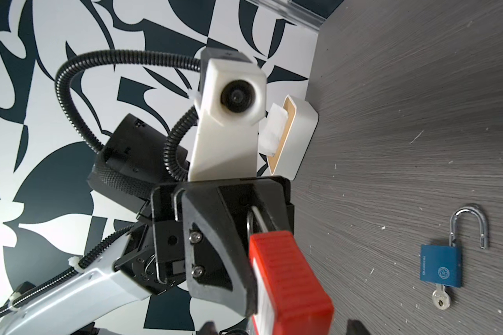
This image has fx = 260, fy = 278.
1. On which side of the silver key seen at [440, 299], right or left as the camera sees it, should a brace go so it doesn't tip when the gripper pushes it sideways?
right
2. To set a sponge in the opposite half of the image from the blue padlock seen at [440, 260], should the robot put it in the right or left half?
left
